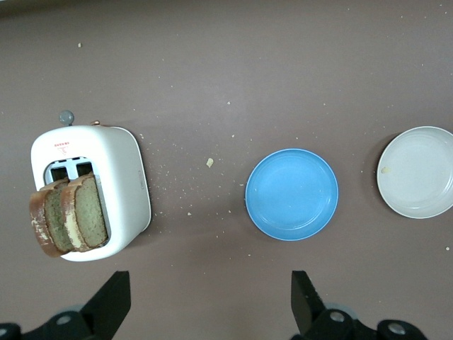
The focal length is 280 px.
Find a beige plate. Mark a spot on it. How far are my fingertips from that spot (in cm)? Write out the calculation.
Where the fingertips would meet: pixel (211, 276), depth ≈ 16.4 cm
Beige plate: pixel (417, 173), depth ≈ 59.1 cm
Forward = object depth − fingertip depth = 59.1 − 16.4 = 42.7 cm
Right of the fingertips ≈ 42.0 cm
Down from the fingertips ≈ -6.2 cm
Straight-line distance = √(forward² + right² + down²) = √(42.7² + 42.0² + (-6.2)²) = 60.2 cm
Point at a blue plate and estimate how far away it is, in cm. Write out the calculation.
Position in the image: (291, 193)
Edges: (245, 194), (338, 194)
Size in pixels = 338 − 245 = 93 px
Physical size ≈ 19.9 cm
Depth = focal length × physical size ÷ size in pixels = 280 × 19.9 ÷ 93 = 59.9 cm
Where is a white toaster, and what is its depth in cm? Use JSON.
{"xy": [121, 177], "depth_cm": 46.0}
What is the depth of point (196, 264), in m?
0.62
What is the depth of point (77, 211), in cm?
37.4
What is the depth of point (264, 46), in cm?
56.9
